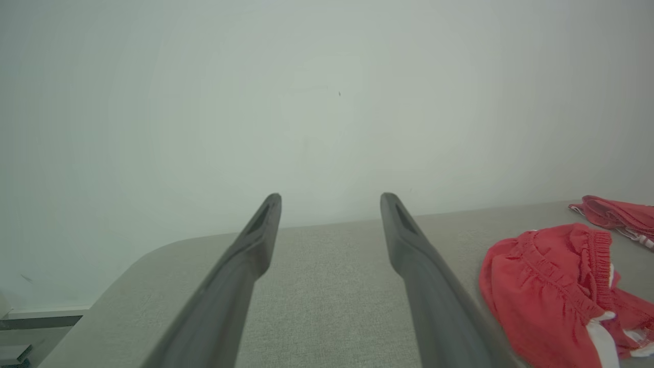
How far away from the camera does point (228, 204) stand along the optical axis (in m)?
0.617

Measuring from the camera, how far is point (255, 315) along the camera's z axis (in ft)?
0.952

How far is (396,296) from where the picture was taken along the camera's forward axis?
0.303m

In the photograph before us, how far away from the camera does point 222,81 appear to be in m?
0.528

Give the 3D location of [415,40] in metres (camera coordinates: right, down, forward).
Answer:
(0.191, -0.343, 0.544)

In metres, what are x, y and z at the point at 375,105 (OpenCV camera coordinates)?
(0.108, -0.210, 0.578)

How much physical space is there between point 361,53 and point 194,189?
496 mm

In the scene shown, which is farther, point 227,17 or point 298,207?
point 298,207

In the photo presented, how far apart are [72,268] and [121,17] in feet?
2.084

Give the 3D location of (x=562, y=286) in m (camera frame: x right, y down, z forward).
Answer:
(0.222, 0.087, 0.228)

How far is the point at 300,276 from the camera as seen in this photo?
34.8 cm

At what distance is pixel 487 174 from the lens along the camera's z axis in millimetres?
672

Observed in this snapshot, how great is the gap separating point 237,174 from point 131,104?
10.48 inches

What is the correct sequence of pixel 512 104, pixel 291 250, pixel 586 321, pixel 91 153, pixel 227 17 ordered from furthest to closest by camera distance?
1. pixel 512 104
2. pixel 91 153
3. pixel 227 17
4. pixel 291 250
5. pixel 586 321

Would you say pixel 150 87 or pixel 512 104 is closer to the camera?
pixel 150 87

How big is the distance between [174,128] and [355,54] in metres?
0.433

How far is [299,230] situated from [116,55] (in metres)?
0.522

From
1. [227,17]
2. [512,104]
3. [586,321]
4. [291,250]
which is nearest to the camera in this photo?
[586,321]

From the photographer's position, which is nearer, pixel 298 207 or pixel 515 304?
pixel 515 304

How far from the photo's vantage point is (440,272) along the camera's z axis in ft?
0.240

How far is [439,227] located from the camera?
460mm

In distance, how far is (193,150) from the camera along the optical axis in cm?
56.6

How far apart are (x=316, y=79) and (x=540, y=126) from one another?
1.978ft
